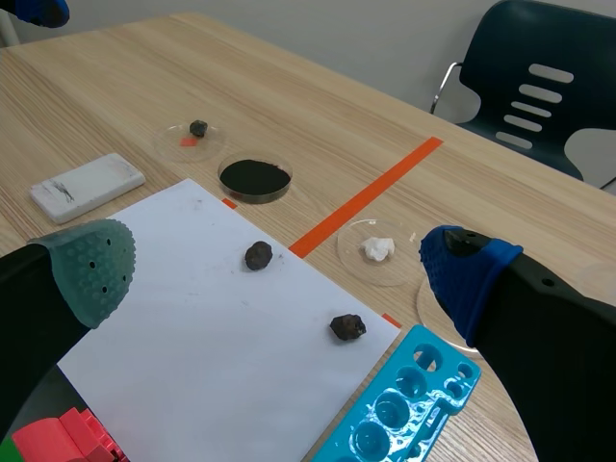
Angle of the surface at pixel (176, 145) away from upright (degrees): 89°
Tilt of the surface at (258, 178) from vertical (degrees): 89°
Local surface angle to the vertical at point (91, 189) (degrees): 88°
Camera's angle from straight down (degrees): 44°
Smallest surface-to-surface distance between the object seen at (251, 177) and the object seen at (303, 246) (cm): 6.0 cm
